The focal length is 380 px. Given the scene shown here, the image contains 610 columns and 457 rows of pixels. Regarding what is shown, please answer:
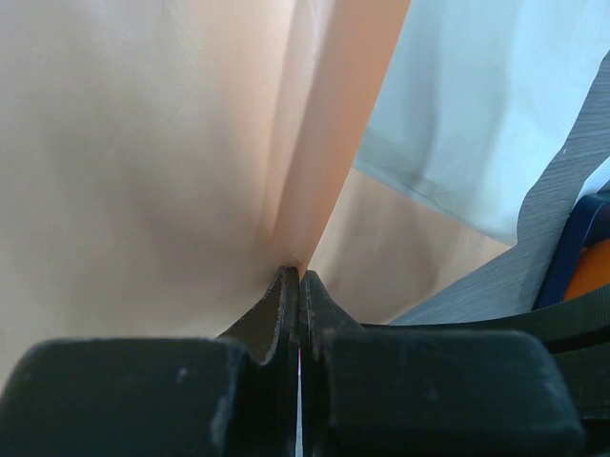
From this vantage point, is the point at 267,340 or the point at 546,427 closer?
the point at 546,427

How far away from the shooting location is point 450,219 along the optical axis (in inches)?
7.72

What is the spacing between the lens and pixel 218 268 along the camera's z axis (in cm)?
13.5

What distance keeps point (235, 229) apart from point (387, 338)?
4.06 inches

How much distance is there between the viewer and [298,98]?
12.5 cm

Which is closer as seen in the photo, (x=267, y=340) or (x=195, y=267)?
(x=267, y=340)

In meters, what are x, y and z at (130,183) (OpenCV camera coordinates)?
(-0.051, -0.014, 0.107)

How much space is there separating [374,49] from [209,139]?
6.8cm

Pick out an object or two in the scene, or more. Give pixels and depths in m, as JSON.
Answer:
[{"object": "paper", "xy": [143, 143], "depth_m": 0.105}]

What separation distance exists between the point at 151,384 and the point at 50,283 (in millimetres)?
97

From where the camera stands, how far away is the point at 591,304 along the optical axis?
11.7 centimetres

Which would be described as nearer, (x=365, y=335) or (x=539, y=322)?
(x=365, y=335)

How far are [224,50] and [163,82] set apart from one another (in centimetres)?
2.0

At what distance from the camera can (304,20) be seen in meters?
0.116

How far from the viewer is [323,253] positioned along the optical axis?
158 mm

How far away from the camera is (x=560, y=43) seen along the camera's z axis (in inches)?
7.37

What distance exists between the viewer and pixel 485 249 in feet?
0.744

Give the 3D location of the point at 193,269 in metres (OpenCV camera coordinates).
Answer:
(-0.039, 0.014, 0.130)
